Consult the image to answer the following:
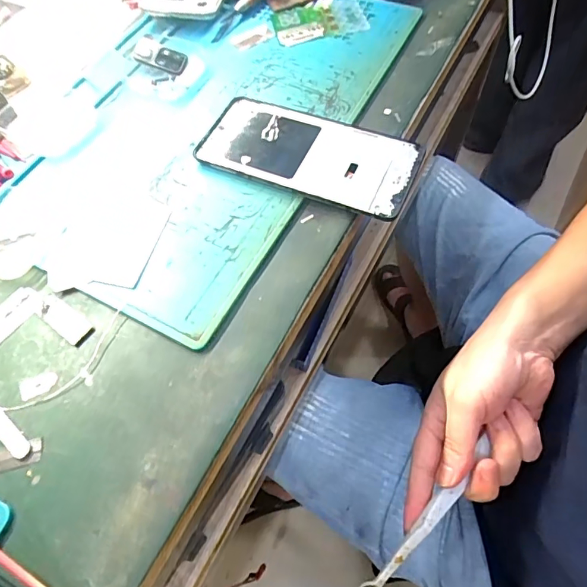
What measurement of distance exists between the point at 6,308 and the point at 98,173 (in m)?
0.12

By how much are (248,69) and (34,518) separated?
0.37 metres

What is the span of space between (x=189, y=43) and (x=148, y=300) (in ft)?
0.84

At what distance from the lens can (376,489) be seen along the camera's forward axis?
0.44 m

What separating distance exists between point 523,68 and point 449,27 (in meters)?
0.16

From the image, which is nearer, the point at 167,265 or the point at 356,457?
the point at 167,265

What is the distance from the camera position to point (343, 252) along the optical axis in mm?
305

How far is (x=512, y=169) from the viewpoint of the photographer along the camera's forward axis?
3.559ft

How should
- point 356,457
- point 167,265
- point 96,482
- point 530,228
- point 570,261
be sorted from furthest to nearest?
point 530,228 → point 356,457 → point 570,261 → point 167,265 → point 96,482

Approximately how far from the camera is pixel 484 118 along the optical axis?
3.836 feet

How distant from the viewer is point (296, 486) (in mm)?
479

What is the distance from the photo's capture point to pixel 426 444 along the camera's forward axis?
32.3cm

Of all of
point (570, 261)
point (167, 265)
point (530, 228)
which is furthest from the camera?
point (530, 228)

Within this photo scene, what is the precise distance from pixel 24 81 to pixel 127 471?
1.209ft

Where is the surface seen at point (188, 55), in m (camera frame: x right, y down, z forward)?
(-0.094, -0.214, 0.398)

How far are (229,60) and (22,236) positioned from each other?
235 millimetres

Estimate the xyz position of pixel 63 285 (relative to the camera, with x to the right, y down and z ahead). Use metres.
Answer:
(-0.153, -0.005, 0.295)

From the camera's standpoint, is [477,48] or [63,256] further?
[477,48]

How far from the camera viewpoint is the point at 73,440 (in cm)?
24.7

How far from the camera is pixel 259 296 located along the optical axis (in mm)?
283

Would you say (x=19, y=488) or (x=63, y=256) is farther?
(x=63, y=256)

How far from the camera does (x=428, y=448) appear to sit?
0.32 meters

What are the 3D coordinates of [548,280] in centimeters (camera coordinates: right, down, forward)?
(19.2, -1.0, 33.3)
